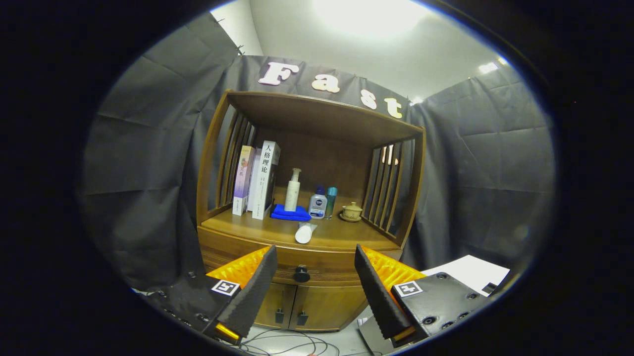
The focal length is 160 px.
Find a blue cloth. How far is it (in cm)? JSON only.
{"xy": [298, 215], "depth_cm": 53.6}
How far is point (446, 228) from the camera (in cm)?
82.3
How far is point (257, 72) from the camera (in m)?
1.056
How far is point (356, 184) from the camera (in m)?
0.737
